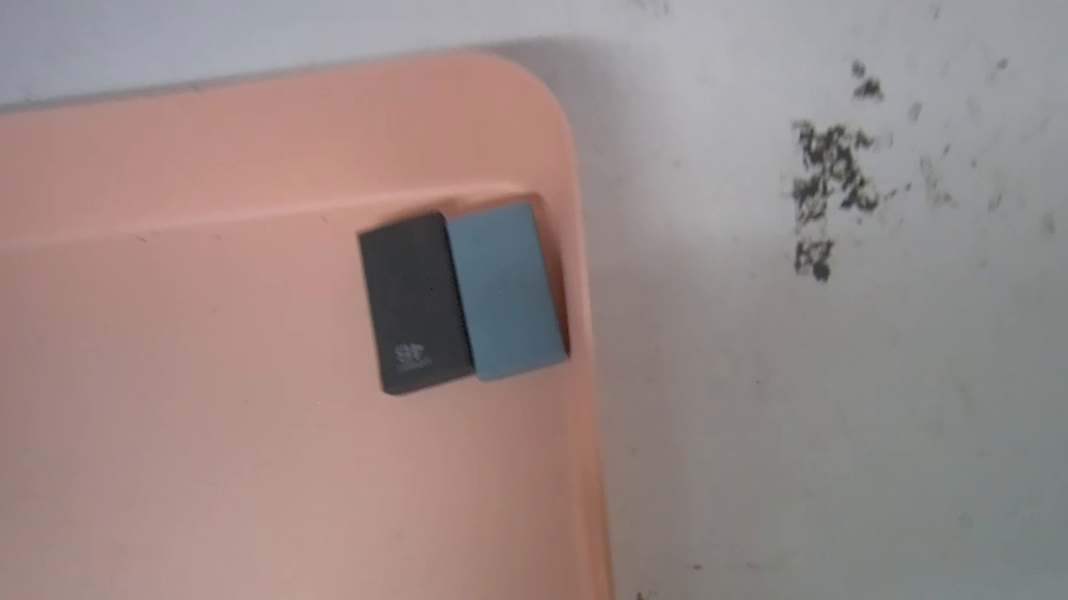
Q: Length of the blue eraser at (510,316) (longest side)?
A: about 4.4 centimeters
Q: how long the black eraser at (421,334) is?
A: about 4.5 centimeters
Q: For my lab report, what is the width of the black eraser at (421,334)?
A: about 2.4 centimeters
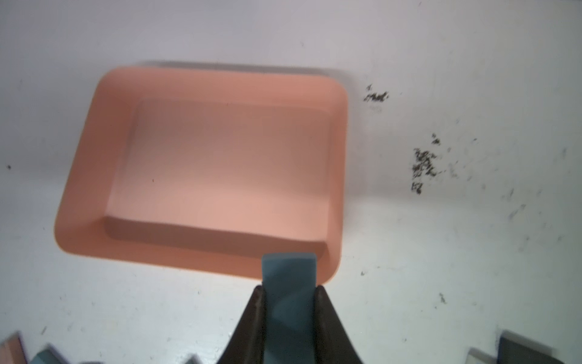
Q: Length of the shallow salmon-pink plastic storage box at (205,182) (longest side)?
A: about 27.4 centimeters
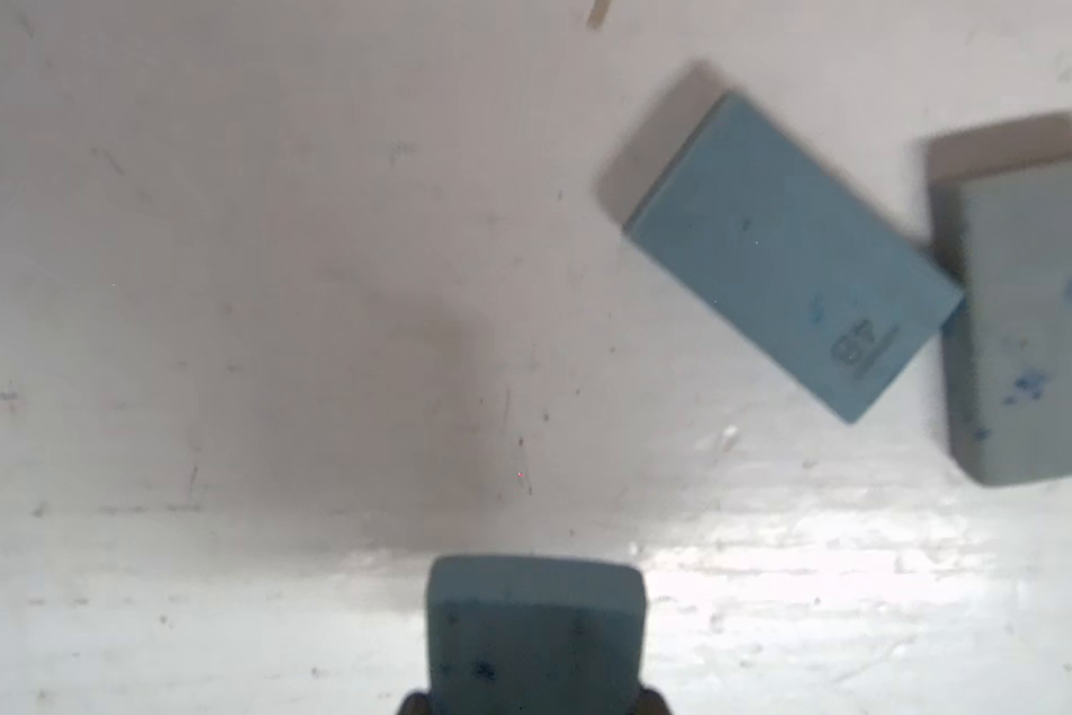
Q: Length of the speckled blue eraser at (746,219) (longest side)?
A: about 4.4 centimeters
